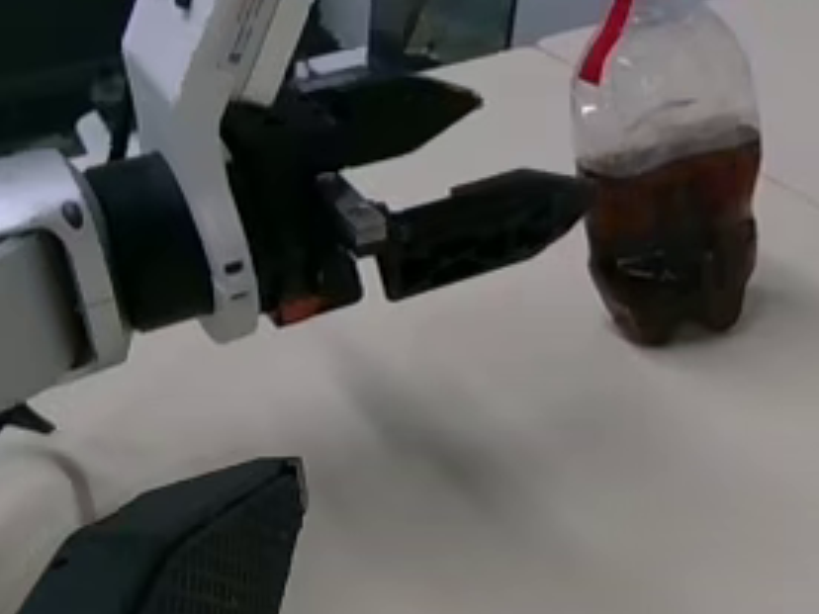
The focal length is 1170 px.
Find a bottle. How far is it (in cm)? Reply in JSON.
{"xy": [663, 149], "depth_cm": 39.2}
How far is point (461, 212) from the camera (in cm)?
34.8
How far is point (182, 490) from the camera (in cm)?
8.8
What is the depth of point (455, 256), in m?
0.35
